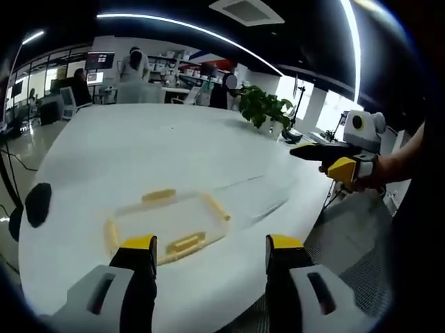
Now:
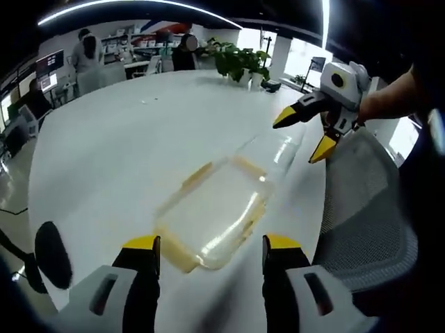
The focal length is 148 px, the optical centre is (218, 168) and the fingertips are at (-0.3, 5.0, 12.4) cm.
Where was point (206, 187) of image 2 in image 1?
[164, 210]
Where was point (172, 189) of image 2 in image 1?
[138, 201]
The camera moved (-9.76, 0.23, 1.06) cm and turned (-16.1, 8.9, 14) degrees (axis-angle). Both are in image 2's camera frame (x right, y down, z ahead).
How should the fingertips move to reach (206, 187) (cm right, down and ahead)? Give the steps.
In image 1: (164, 210)
Lens distortion: small
Corrected for the turn = (164, 210) rotated by (16.1, -8.9, -14) degrees = (147, 184)
Parallax in x = 147 - 206 = -59 px
Pixels from centre = 147 - 218 = -71 px
Depth = (focal length * move right - pixels from centre * move ahead) / parallax = (148 * (-9.76) - (-71) * 1.06) / (-59) = (-1444.48 - (-75.26)) / (-59) = -1369.22 / (-59) = 23.2 cm
Right of the camera: about -1.8 cm
Down from the camera: about 3.1 cm
From the fingertips = (right, down, depth) - fingertips = (-1.8, 3.1, 23.2) - (-0.3, 5.0, 12.4) = (-1.5, -1.9, 10.8) cm
Is that point where the fingertips would close? no
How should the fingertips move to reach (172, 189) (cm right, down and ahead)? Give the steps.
In image 1: (138, 201)
Lens distortion: too large to triangulate
Estimated depth: about 20.9 cm
Right of the camera: about -6.8 cm
Down from the camera: about 3.2 cm
From the fingertips = (right, down, depth) - fingertips = (-6.8, 3.2, 20.9) - (-0.3, 5.0, 12.4) = (-6.5, -1.8, 8.5) cm
Is that point where the fingertips would close? no
